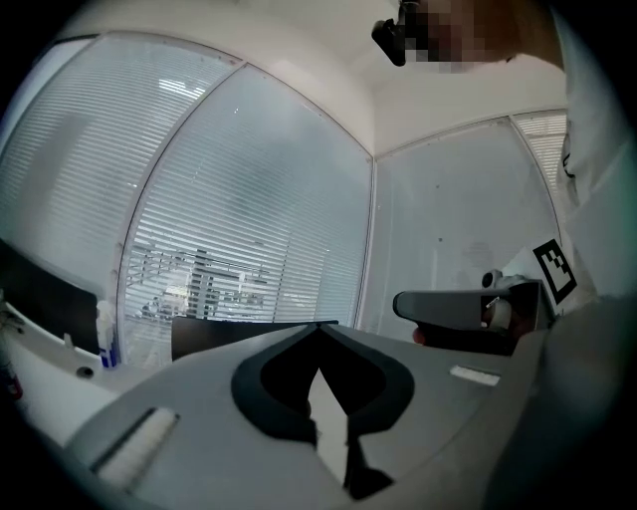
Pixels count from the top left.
please estimate depth for pixel (247, 301)
[m] Tell me briefly. -> The camera is 0.558 m from pixel (247, 301).
how far away is pixel (317, 183) from pixel (247, 301)
[m] Tell me briefly. -> Roughly 0.681 m.
Depth difference? pixel (379, 234) vs. pixel (412, 262). [m] Tell me briefly. -> It's 0.223 m farther away.
In the actual world, pixel (310, 204) is how far from pixel (181, 299) (m)? Tell me briefly. -> I get 0.694 m.
How far is pixel (181, 299) from me, looking through this camera (m)? Tell me briefly. -> The depth is 0.405 m.
Estimate depth: pixel (317, 183). [m] Tell me briefly. -> The depth is 0.784 m.
How far off is pixel (310, 204) from whoever took this picture (m)? Tell me briefly. -> Roughly 0.755 m.
how far away is pixel (274, 228) from the camera in this shot
[m] Tell me briefly. -> About 0.634 m from the camera.
